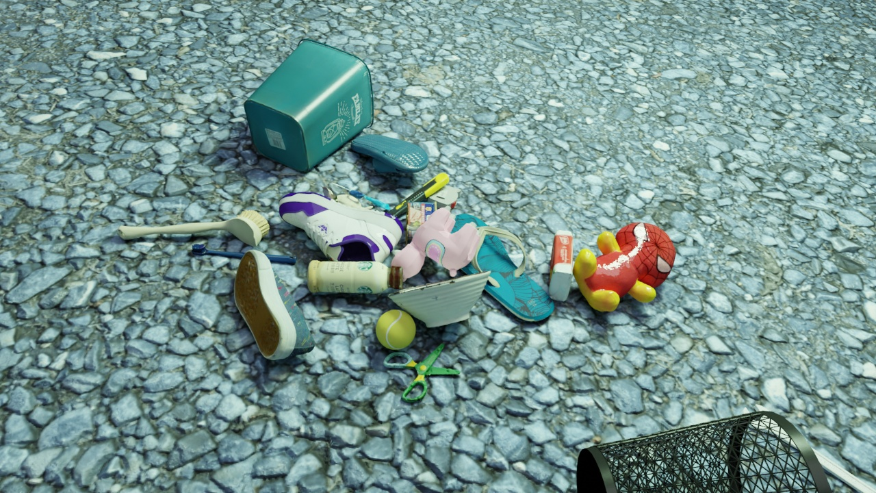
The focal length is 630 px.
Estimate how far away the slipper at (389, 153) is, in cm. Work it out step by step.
Edges: (353, 150), (424, 150)
Real size across the view ≈ 15.6 cm
Size in pixels = 424 - 353 = 71 px
Distance = focal length · real size / size in pixels = 630 · 15.6 / 71 = 138.4 cm
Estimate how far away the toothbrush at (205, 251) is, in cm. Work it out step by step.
Edges: (191, 249), (296, 259)
Real size across the view ≈ 19.2 cm
Size in pixels = √((296 - 191)² + (259 - 249)²) = 105 px
Distance = focal length · real size / size in pixels = 630 · 19.2 / 105 = 115.2 cm
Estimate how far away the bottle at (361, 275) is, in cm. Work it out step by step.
Edges: (307, 276), (402, 278)
Real size across the view ≈ 16.5 cm
Size in pixels = √((402 - 307)² + (278 - 276)²) = 95 px
Distance = focal length · real size / size in pixels = 630 · 16.5 / 95 = 109.4 cm
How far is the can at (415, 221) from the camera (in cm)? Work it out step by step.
Edges: (409, 202), (409, 242)
Real size across the view ≈ 7.8 cm
Size in pixels = 242 - 202 = 40 px
Distance = focal length · real size / size in pixels = 630 · 7.8 / 40 = 122.8 cm
